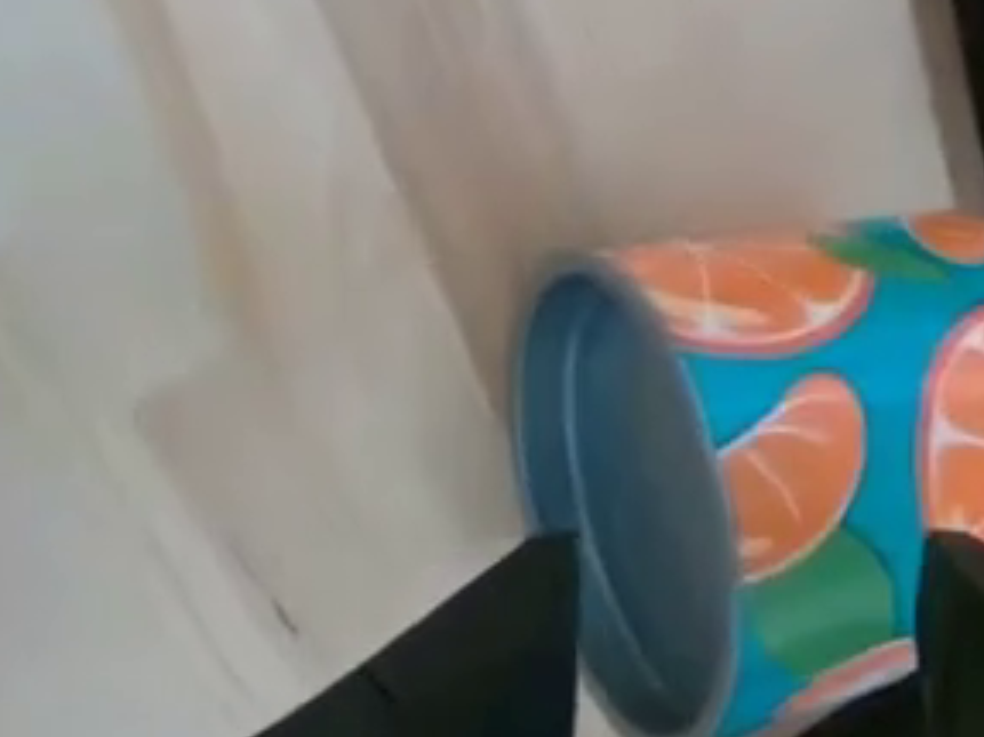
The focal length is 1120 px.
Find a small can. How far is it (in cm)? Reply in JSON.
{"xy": [807, 399], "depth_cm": 10.7}
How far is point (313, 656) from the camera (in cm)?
15.6
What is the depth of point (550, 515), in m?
0.15
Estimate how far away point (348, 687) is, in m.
0.07
